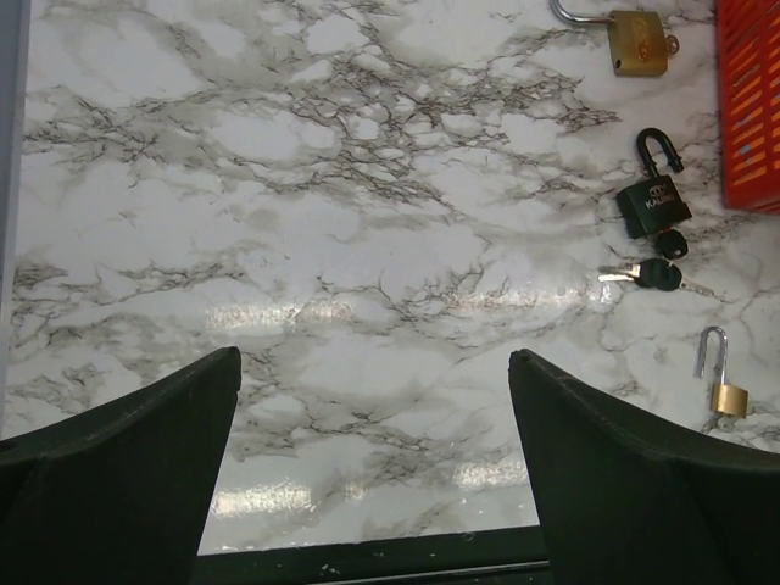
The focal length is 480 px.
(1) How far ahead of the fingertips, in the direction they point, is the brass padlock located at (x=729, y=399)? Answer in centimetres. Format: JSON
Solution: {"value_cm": 12.6}
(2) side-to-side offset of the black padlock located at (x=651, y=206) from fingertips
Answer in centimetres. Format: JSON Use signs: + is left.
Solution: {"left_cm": -24.3}
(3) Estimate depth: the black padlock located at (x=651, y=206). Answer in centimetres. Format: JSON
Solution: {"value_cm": 43.4}
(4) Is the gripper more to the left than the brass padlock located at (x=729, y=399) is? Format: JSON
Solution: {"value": true}
